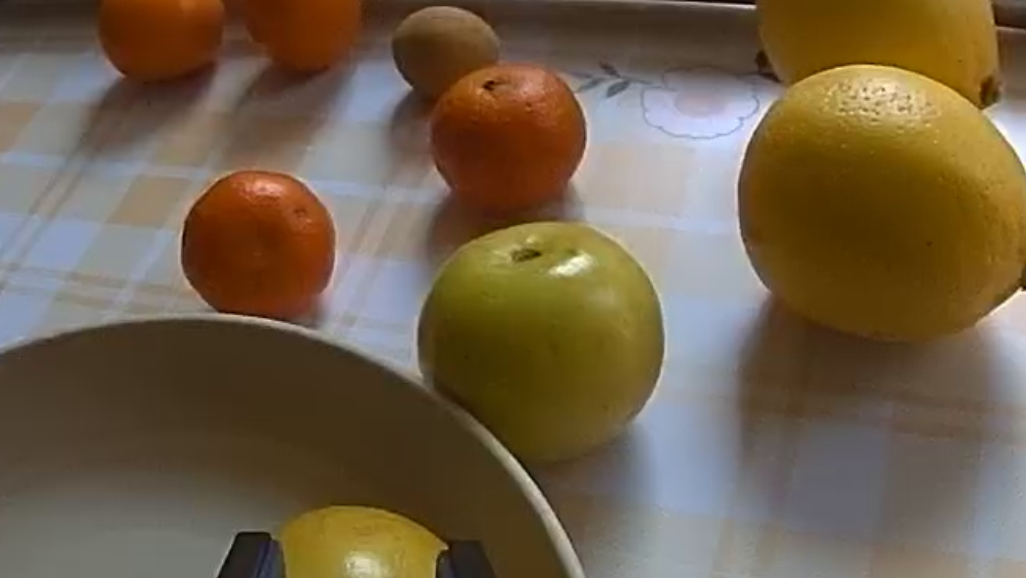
If the orange at pixel (255, 235) were pushed to the right in the image, would it end up nearer the photo's centre? Yes
Were the orange at pixel (255, 235) swapped with the green apple at pixel (545, 320), would the orange at pixel (255, 235) move toward the left side of the frame? No
